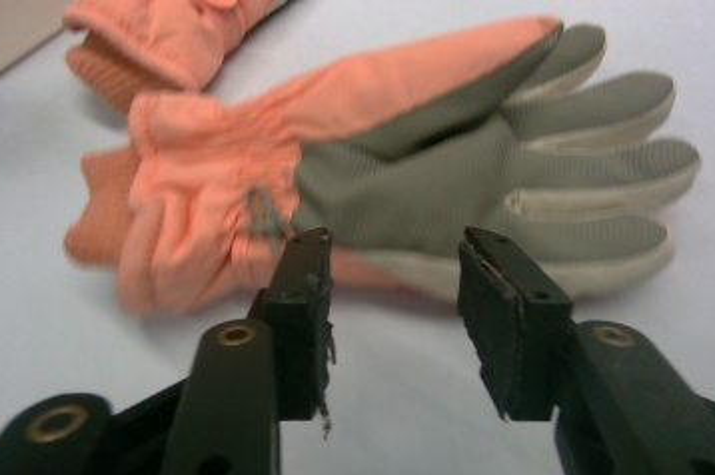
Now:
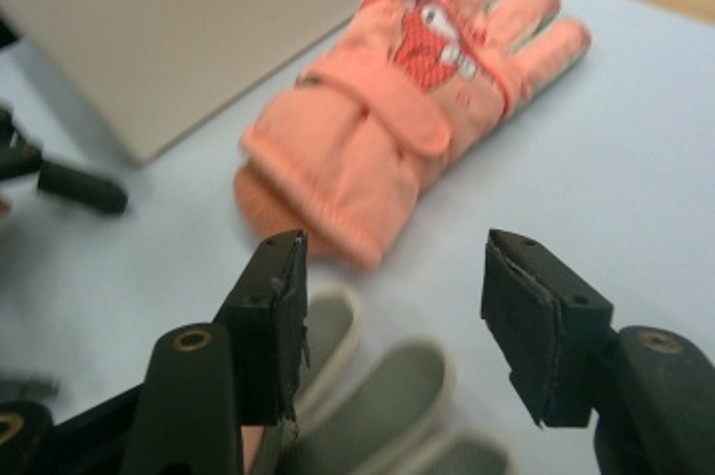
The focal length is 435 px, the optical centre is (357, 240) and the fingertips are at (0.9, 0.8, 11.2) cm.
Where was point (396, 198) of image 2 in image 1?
[201, 40]
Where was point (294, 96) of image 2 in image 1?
out of view
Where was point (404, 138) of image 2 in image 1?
out of view
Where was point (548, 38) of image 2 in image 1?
out of view
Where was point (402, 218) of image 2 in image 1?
[212, 60]
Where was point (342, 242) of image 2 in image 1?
[160, 72]
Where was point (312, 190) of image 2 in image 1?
[126, 33]
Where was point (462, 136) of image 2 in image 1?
[252, 1]
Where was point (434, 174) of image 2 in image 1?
[234, 29]
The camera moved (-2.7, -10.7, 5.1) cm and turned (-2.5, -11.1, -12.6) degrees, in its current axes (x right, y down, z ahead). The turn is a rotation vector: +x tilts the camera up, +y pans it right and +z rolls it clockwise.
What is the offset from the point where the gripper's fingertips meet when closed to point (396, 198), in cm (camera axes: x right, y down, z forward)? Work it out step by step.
In image 1: (201, 40)
Lens distortion: small
Corrected for the turn = (201, 40) rotated by (2.5, 11.1, 12.6) degrees = (336, 5)
Shift in y = 5 - 198 = -193 px
Pixels from centre = 5 - 240 = -235 px
Depth = (focal length · move down - pixels from centre · move ahead) / shift = (435 · (-10.7) - (-235) · 5.1) / (-193) = (-4654.5 - (-1198.5)) / (-193) = -3456 / (-193) = 17.9 cm
Right of the camera = (x - centre x) · depth / focal length = (396 - 357) · 17.9 / 435 = 1.6 cm
Down from the camera = (y - centre y) · depth / focal length = (198 - 240) · 17.9 / 435 = -1.7 cm
From the fingertips = (right, down, depth) - fingertips = (1.6, -1.7, 17.9) - (0.9, 0.8, 11.2) = (0.7, -2.5, 6.7) cm
Between the fingers? no
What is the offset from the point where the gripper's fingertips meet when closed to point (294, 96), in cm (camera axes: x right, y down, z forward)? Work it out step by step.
In image 1: out of view, so can't triangulate
Estimated depth ≈ 18.0 cm
Right of the camera = (x - centre x) · depth / focal length = (294 - 357) · 18.0 / 435 = -2.6 cm
Down from the camera = (y - centre y) · depth / focal length = (96 - 240) · 18.0 / 435 = -6.0 cm
From the fingertips = (right, down, depth) - fingertips = (-2.6, -6.0, 18.0) - (0.9, 0.8, 11.2) = (-3.5, -6.8, 6.8) cm
Between the fingers? no
